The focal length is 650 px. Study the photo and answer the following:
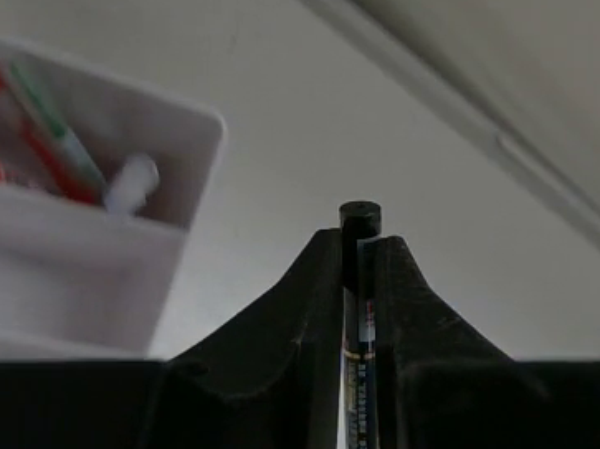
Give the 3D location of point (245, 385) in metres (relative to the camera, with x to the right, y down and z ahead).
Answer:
(-0.005, 0.017, 0.070)

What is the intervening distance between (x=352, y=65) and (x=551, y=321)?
0.260m

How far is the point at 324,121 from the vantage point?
0.458 meters

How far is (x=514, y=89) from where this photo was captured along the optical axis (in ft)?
1.686

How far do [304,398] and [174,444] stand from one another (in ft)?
0.105

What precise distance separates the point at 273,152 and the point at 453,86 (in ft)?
0.646

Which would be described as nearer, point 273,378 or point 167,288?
point 273,378

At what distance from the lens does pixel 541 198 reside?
544 millimetres

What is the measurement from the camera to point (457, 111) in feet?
1.734

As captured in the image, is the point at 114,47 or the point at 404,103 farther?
the point at 404,103

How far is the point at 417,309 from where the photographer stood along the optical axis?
0.316ft

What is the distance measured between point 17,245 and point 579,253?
44.4 centimetres

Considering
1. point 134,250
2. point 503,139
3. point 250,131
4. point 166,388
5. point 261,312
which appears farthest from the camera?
point 503,139

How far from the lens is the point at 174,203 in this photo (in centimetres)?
28.9

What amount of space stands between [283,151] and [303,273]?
32.7 centimetres

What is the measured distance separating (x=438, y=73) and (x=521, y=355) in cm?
24.4

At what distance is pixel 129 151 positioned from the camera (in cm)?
30.0

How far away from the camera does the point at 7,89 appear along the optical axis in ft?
0.845

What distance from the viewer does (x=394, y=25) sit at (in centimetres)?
52.9

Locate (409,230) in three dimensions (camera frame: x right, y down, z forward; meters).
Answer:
(0.080, 0.004, 0.469)

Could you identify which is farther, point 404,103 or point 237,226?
point 404,103

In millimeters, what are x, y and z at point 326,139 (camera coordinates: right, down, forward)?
(19, -60, 455)

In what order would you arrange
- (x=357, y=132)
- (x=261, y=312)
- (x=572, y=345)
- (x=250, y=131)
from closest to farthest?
(x=261, y=312) → (x=250, y=131) → (x=357, y=132) → (x=572, y=345)
